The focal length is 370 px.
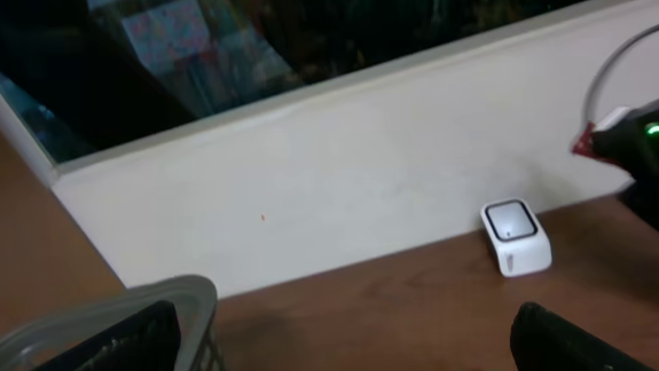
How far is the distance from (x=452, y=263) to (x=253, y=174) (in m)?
0.416

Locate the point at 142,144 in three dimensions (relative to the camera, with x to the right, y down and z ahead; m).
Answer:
(-0.341, -0.074, 0.690)

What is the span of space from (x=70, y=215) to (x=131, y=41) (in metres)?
0.354

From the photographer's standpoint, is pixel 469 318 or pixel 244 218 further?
pixel 244 218

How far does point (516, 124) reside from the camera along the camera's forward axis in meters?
0.671

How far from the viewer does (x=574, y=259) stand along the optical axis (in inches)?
24.72

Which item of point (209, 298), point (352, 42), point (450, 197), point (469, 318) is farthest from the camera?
point (450, 197)

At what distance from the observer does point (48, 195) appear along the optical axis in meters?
0.687

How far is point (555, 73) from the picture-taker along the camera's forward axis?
2.076 feet

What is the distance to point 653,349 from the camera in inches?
18.39

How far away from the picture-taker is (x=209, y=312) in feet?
1.252

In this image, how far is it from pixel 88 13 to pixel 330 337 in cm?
67.0

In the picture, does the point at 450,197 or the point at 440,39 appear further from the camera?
the point at 450,197

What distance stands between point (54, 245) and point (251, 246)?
13.54 inches

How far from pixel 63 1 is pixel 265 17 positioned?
315 millimetres

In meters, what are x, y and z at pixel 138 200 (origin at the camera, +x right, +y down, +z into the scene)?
(-0.366, 0.030, 0.721)

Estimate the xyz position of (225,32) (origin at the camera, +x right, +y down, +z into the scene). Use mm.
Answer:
(-173, -254, 625)

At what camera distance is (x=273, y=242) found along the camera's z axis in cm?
77.1

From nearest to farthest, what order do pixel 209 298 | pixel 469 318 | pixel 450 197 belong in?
pixel 209 298 → pixel 469 318 → pixel 450 197

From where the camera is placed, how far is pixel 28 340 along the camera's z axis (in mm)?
452

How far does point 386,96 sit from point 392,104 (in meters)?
0.018

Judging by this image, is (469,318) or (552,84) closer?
(469,318)

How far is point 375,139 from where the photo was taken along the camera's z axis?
0.678 metres
